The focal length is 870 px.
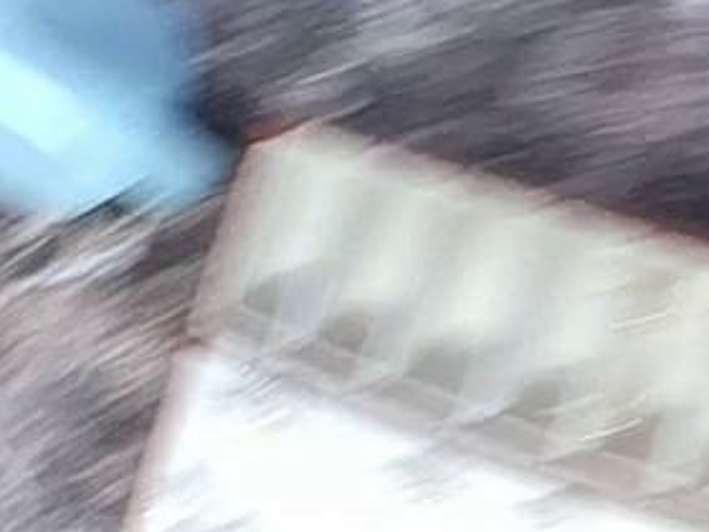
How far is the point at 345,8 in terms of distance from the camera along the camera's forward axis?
0.253 meters

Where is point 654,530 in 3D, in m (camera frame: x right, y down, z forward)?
(0.064, 0.059, 0.177)

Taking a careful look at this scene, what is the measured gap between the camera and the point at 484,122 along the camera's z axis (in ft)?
0.756

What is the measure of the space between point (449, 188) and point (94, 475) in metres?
0.143

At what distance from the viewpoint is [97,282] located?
0.270 meters

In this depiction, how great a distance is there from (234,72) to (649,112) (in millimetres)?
127

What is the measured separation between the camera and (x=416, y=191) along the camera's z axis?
0.214 meters

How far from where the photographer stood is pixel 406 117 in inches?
9.42

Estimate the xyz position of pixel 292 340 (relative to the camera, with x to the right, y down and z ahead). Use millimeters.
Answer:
(-16, 19, 218)

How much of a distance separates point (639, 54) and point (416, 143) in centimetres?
6.6

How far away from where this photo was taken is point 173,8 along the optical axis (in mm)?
274

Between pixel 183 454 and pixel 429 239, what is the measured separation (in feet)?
0.282

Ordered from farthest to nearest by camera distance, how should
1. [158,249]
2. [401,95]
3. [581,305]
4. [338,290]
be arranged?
[158,249] → [401,95] → [338,290] → [581,305]

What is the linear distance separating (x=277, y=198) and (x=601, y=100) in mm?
89

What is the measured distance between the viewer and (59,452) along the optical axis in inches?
10.50

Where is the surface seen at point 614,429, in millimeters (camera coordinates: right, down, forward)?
(57, 37, 186)

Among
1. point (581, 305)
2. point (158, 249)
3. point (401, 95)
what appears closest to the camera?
point (581, 305)

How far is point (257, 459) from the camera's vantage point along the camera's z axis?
0.216m

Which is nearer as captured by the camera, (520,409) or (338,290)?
(520,409)

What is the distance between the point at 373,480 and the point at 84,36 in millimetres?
137

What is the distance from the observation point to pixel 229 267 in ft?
0.746

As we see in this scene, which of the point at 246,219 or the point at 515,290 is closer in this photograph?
the point at 515,290
